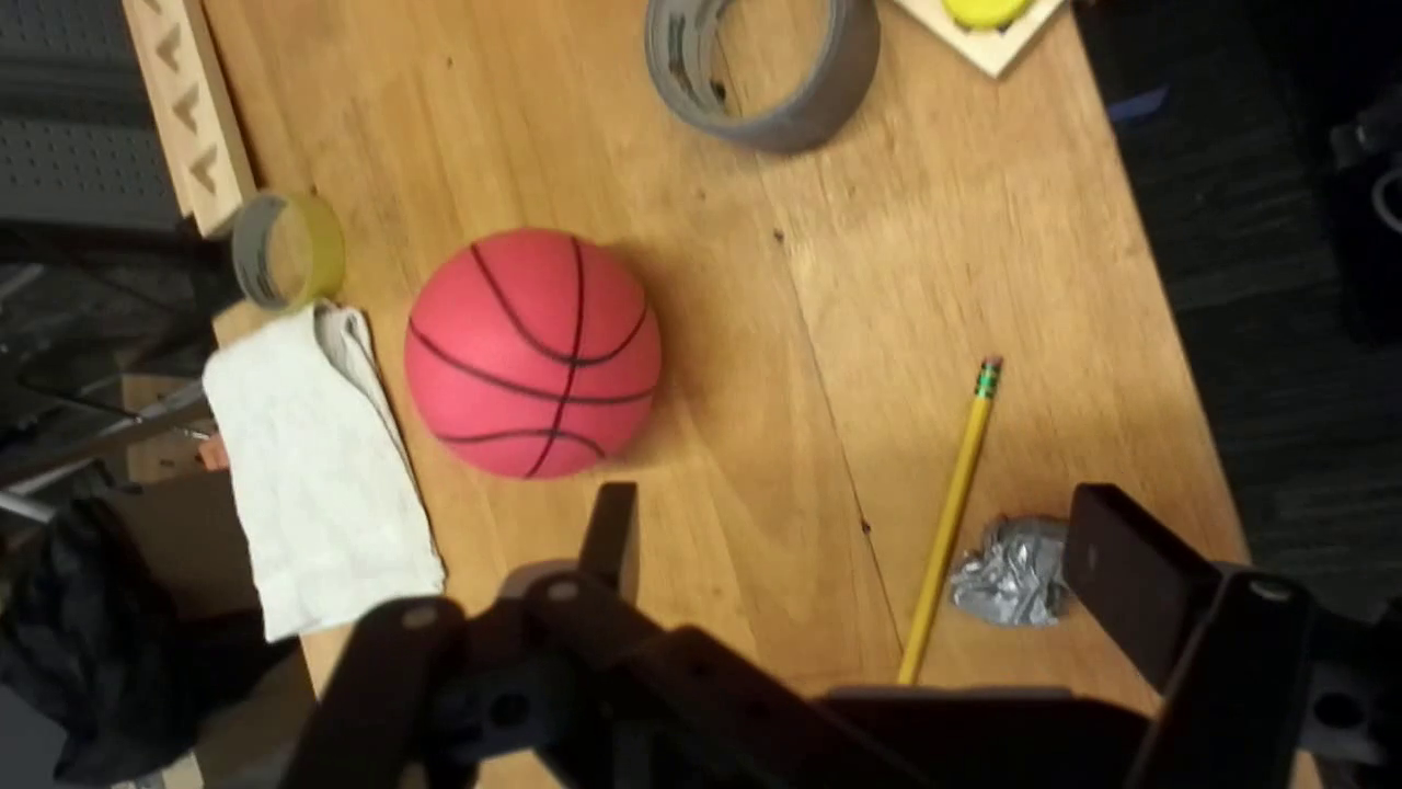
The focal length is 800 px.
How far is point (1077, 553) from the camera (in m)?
0.158
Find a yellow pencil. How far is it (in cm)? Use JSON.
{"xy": [986, 387], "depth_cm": 33.7}
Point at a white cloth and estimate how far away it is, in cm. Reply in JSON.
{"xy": [333, 518], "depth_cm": 55.3}
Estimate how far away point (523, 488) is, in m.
0.477
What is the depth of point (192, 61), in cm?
55.5
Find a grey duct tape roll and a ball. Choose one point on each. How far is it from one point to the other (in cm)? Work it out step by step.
Grey duct tape roll: at (795, 127), depth ≈ 34.2 cm
Ball: at (532, 343), depth ≈ 32.7 cm
Difference in the image plane ≈ 14.3 cm
Depth difference = 34.2 - 32.7 = 1.5 cm
Straight-line distance = √(difference in the image plane² + depth difference²) = √(14.3² + 1.5²) = 14.4 cm
